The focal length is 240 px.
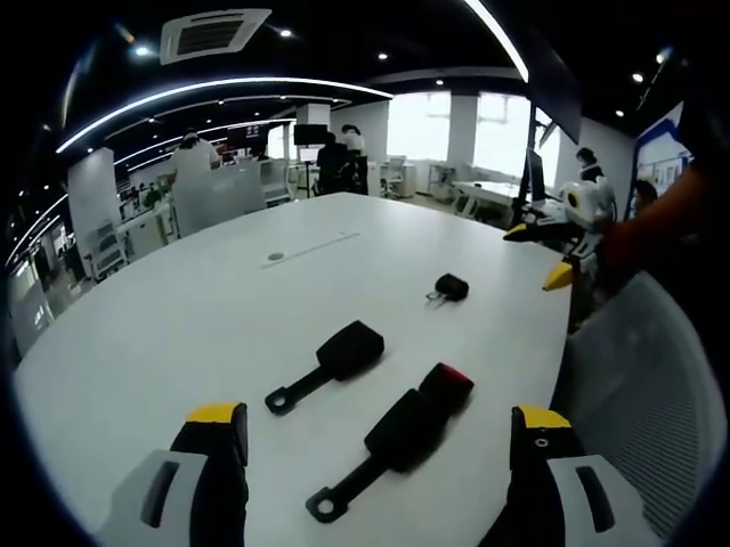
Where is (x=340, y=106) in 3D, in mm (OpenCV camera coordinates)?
(-1021, -5272, 5358)

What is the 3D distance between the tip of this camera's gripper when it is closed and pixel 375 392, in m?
0.151

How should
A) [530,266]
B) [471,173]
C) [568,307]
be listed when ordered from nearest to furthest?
[568,307]
[530,266]
[471,173]

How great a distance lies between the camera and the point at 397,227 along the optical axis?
73.3cm

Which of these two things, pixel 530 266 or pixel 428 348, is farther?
pixel 530 266

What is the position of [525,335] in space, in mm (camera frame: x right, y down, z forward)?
(238, 70, 330)

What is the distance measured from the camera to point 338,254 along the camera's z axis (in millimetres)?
553

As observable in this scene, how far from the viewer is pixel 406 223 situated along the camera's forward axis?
760mm

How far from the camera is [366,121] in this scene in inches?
207.55

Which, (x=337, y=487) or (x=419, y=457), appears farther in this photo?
(x=419, y=457)

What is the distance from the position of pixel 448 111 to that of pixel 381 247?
17.290 feet

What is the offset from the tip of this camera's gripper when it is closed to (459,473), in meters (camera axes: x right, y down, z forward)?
(0.075, 0.114, 0.056)

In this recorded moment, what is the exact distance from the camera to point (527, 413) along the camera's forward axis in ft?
0.276

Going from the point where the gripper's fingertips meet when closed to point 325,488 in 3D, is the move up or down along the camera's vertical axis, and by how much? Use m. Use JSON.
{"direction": "down", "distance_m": 0.118}

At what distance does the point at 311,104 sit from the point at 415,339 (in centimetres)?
691.5

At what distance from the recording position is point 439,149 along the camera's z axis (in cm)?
449.8

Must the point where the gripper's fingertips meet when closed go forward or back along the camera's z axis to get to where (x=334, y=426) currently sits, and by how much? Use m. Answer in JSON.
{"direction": "forward", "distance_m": 0.102}

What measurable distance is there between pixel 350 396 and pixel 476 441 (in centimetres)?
14.6

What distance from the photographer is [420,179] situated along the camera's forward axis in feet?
16.264

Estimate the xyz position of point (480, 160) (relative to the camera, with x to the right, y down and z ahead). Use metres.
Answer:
(2.113, -2.666, 4.054)

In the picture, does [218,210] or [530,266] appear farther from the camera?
[218,210]

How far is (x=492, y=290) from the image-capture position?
0.439 metres

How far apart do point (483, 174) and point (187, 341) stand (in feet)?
16.943

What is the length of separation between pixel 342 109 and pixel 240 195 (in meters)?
6.681

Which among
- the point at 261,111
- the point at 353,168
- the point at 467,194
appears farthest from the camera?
the point at 261,111

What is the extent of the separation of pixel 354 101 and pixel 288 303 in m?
7.013

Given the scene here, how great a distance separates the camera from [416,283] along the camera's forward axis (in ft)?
1.489
